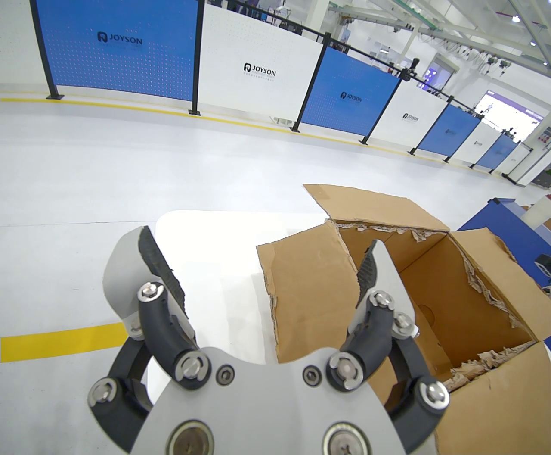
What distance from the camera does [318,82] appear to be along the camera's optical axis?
2745 mm

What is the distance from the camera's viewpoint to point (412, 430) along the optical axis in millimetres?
64

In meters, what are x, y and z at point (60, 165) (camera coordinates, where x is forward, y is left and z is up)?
(1.311, 1.409, 0.460)

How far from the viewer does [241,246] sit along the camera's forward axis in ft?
1.409

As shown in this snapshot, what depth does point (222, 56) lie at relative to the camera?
218.9 cm

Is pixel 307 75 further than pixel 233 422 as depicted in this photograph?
Yes

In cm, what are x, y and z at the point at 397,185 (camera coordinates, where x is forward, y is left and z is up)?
(283.0, -181.6, 66.7)

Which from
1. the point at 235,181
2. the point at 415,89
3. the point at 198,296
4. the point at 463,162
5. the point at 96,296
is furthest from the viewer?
the point at 463,162

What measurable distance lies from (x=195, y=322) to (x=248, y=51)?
291.6 centimetres

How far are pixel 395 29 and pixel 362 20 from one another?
35.16 inches

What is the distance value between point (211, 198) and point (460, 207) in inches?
146.08

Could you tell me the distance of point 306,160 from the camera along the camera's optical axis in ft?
8.105

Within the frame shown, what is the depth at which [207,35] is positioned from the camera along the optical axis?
201.5cm

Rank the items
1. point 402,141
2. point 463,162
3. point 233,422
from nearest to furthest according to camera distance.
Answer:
point 233,422, point 402,141, point 463,162

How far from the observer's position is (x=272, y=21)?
225.7 cm

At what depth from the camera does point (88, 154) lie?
1.465m

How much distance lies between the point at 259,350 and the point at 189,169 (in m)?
1.664

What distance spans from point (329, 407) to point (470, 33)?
24.845 ft

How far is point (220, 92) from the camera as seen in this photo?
8.005 ft

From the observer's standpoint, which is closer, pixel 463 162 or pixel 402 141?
pixel 402 141

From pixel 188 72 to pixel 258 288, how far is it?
2.745m

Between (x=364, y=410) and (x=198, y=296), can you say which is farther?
(x=198, y=296)

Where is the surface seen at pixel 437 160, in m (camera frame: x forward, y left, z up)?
(4.650, -3.989, 1.712)
